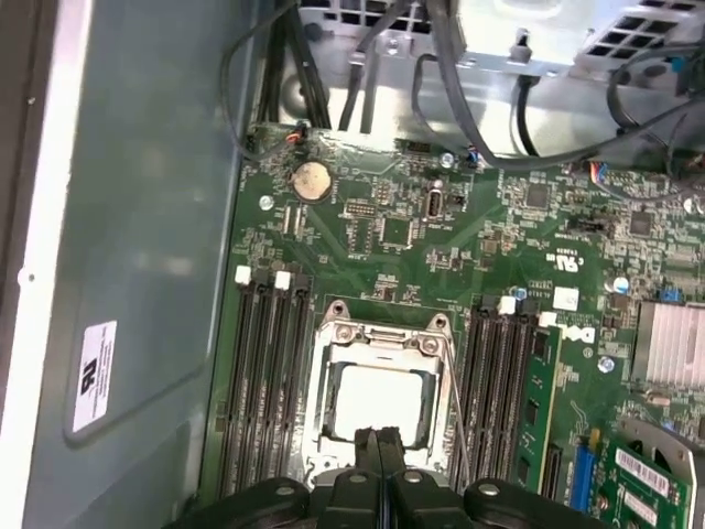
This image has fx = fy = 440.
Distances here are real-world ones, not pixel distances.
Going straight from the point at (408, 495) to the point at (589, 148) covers 204 millimetres.
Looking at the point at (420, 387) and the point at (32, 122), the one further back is the point at (420, 387).
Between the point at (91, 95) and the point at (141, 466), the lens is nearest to the point at (91, 95).
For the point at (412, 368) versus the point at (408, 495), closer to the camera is the point at (408, 495).
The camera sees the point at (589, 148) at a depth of 226 millimetres.
